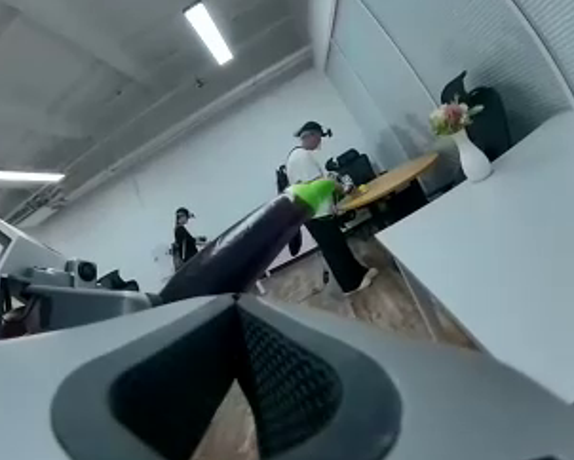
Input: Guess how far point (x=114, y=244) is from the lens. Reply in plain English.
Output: I'd estimate 5.04 metres.
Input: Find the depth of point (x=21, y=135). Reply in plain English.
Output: 3.27 metres from the camera.
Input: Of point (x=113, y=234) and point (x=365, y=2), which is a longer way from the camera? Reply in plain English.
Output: Point (x=113, y=234) is the farther one.
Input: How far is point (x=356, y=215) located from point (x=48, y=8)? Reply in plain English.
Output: 4.77 metres
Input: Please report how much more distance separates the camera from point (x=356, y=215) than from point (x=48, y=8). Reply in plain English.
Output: Looks like 2.66 metres.
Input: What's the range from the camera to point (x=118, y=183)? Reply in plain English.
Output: The camera is 4.91 metres from point (x=118, y=183).
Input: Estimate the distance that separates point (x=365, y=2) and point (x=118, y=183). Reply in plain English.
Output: Best guess: 5.10 metres.
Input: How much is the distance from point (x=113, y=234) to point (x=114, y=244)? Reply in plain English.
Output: Roughly 0.19 metres in a straight line.
